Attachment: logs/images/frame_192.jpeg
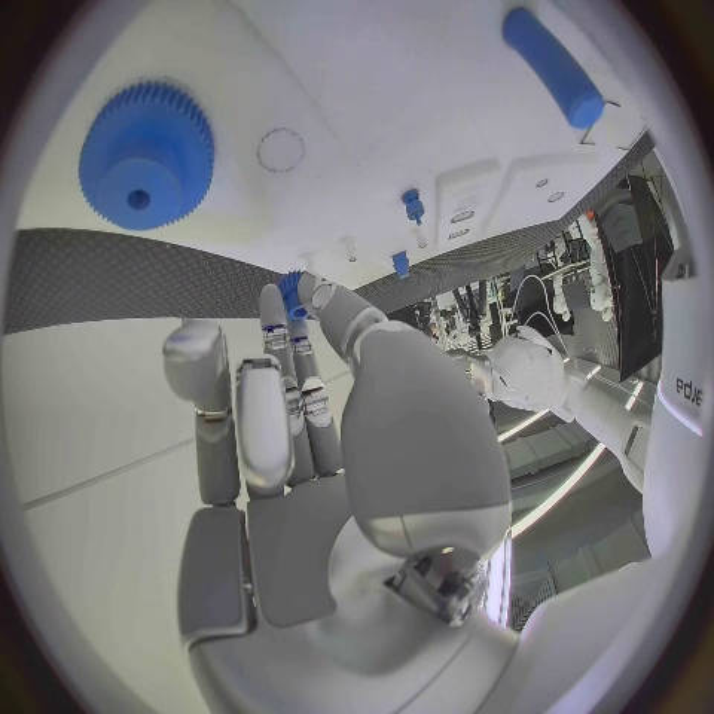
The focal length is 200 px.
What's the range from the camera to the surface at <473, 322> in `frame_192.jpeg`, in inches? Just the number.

27.3

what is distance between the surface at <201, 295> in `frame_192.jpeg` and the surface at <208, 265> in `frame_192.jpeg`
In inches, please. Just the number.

2.2

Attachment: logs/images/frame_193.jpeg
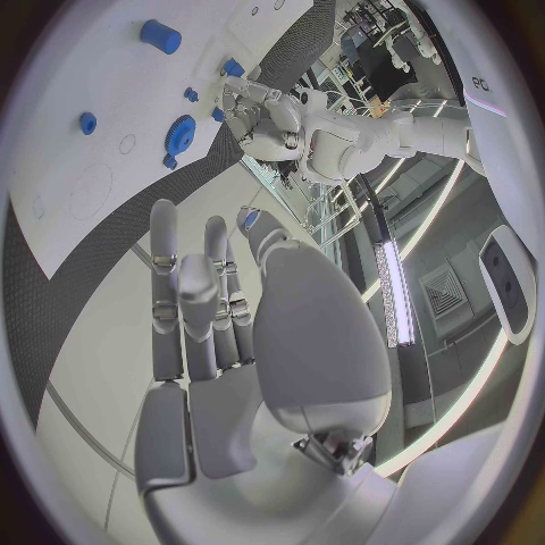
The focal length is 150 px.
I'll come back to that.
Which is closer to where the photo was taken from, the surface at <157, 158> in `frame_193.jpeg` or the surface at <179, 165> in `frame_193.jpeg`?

surface at <157, 158> in `frame_193.jpeg`

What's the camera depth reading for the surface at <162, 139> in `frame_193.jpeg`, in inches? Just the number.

6.8

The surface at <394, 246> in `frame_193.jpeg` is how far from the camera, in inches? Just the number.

21.1

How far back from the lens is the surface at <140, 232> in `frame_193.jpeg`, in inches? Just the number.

11.5

